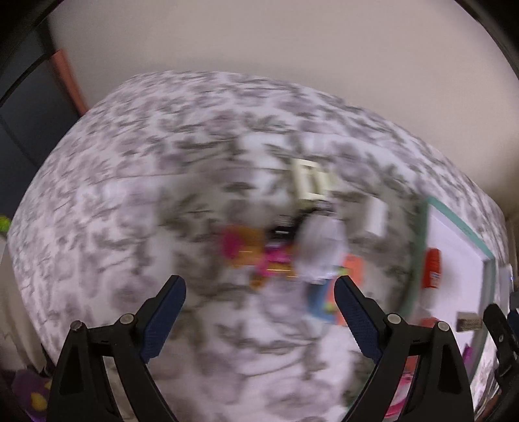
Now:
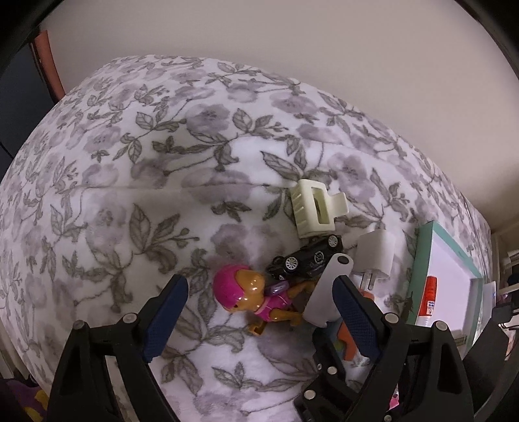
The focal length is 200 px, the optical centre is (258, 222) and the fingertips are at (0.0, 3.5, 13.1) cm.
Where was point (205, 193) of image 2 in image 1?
[218, 176]
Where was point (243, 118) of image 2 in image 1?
[250, 119]
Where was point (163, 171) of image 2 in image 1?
[184, 162]
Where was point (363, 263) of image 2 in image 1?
[359, 233]
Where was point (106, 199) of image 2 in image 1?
[137, 185]
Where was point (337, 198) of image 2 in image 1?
[332, 178]
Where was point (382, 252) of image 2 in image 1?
[379, 224]
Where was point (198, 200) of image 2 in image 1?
[212, 182]
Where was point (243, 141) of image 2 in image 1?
[249, 136]
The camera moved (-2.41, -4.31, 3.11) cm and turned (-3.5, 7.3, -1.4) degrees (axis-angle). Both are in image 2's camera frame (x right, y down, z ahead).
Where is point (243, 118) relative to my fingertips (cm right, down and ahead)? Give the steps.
In image 1: (250, 119)
Lens distortion: too large to triangulate
Depth by eye ≈ 24.7 cm
Right of the camera ≈ -2.0 cm
Down from the camera ≈ -14.3 cm
From the fingertips = (right, down, depth) - fingertips = (-2.0, -14.3, 24.7) - (0.0, 3.5, 13.1) = (-2.0, -17.8, 11.6) cm
Between the fingers? no
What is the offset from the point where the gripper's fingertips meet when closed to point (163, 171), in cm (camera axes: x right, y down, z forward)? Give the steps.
In image 1: (184, 162)
Lens distortion: too large to triangulate
Depth by eye ≈ 20.3 cm
Right of the camera ≈ -10.8 cm
Down from the camera ≈ -5.8 cm
From the fingertips = (right, down, depth) - fingertips = (-10.8, -5.8, 20.3) - (0.0, 3.5, 13.1) = (-10.8, -9.3, 7.2) cm
Between the fingers? no
